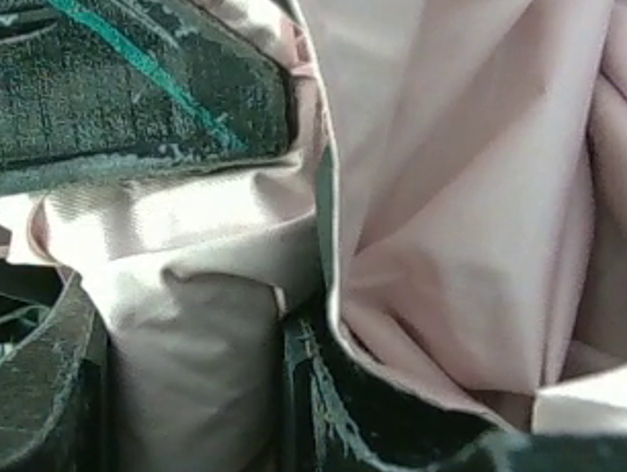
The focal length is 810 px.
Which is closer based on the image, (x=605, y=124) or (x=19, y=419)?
(x=19, y=419)

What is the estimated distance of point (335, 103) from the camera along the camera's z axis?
83 mm

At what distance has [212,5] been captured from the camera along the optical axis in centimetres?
10.4

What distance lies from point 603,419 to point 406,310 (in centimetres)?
2.6

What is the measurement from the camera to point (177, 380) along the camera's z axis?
0.089m

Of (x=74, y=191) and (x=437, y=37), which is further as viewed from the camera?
(x=74, y=191)

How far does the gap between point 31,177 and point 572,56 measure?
2.82 inches

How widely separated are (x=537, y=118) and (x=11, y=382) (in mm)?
67

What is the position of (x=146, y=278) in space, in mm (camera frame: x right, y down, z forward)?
(-21, 5, 101)

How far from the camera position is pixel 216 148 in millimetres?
102

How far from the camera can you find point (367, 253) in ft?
0.333

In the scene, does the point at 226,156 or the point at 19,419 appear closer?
the point at 19,419

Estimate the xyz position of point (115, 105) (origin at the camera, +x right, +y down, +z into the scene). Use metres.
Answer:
(-0.027, -0.018, 0.105)

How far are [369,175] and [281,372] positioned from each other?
24 mm

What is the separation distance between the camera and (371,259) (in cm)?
10.2

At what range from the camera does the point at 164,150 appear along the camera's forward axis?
104 millimetres

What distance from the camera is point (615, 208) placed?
0.103 meters

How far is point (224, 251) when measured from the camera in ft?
0.332

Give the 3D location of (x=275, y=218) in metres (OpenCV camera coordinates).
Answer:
(-0.005, -0.002, 0.103)
